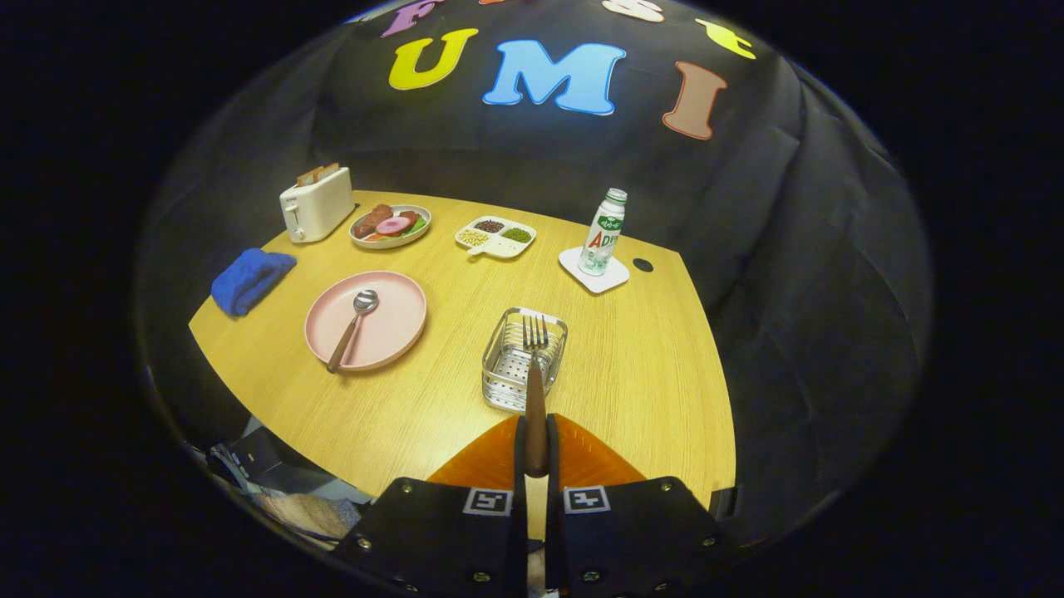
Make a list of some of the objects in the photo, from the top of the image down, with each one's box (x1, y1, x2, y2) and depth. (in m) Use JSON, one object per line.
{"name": "white bottle", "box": [577, 189, 627, 276], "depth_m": 0.514}
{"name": "white plate of food", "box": [349, 204, 431, 249], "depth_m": 0.555}
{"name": "white divided dish", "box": [455, 216, 536, 258], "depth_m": 0.588}
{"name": "white divided dish", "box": [559, 247, 630, 294], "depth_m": 0.588}
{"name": "pink plate", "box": [305, 271, 427, 370], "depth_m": 0.373}
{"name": "spoon with brown handle", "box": [327, 290, 378, 373], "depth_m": 0.394}
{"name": "metal wire basket", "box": [482, 307, 568, 414], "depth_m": 0.366}

